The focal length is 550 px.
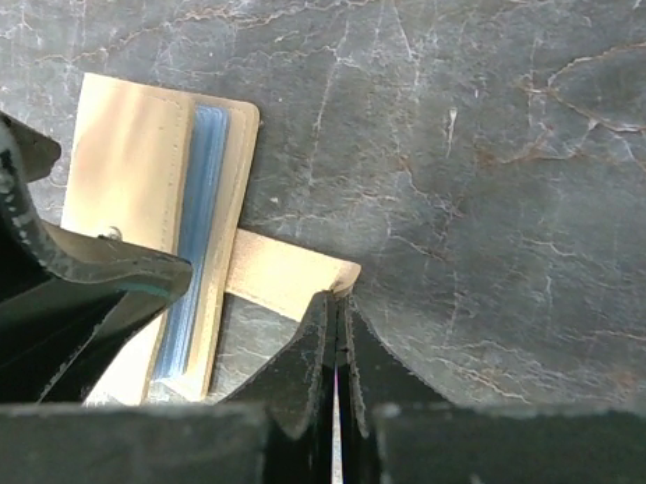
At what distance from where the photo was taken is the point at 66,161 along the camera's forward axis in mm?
237

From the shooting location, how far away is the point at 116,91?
7.54 inches

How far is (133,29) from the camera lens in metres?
0.21

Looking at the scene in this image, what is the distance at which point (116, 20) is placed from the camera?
0.715ft

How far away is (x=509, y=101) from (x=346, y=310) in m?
0.07

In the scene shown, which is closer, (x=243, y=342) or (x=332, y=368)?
(x=332, y=368)

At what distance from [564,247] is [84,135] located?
16.6cm

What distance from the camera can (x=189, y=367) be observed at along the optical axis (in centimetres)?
19.4

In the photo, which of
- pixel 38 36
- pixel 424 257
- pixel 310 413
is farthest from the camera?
pixel 38 36

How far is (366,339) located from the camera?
0.11m

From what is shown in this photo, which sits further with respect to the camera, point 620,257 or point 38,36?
point 38,36

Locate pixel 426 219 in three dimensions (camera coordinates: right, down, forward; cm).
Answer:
(2.8, -0.6, 15.0)

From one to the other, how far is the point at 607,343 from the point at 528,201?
39mm

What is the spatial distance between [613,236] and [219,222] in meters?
0.12

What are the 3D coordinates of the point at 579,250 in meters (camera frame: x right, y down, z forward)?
(0.062, 0.002, 0.128)

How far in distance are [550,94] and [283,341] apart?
0.11 m

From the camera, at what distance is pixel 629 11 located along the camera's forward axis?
12.2 centimetres

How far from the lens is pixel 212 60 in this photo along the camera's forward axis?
0.19 m

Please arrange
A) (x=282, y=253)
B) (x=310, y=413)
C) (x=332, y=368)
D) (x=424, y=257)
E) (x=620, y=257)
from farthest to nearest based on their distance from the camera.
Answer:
(x=282, y=253) → (x=424, y=257) → (x=620, y=257) → (x=332, y=368) → (x=310, y=413)

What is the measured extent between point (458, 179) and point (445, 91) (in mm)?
24

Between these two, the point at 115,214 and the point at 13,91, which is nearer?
the point at 115,214

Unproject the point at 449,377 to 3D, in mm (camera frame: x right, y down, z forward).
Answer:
(34, 37, 146)

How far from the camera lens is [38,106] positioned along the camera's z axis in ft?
0.81
